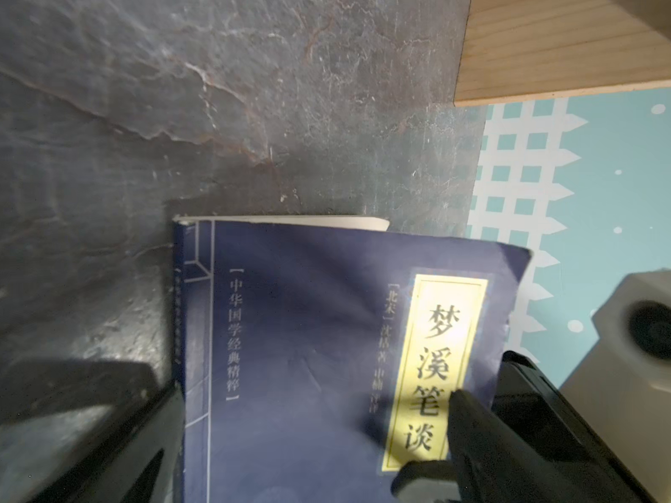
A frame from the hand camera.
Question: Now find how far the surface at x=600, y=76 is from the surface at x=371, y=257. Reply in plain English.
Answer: I get 34.1 centimeters.

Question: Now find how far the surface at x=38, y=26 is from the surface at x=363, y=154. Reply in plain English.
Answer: I get 15.7 centimeters.

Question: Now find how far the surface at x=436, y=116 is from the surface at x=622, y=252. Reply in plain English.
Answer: I get 45.5 centimeters.

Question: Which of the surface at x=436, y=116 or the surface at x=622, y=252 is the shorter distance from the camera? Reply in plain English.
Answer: The surface at x=436, y=116 is in front.

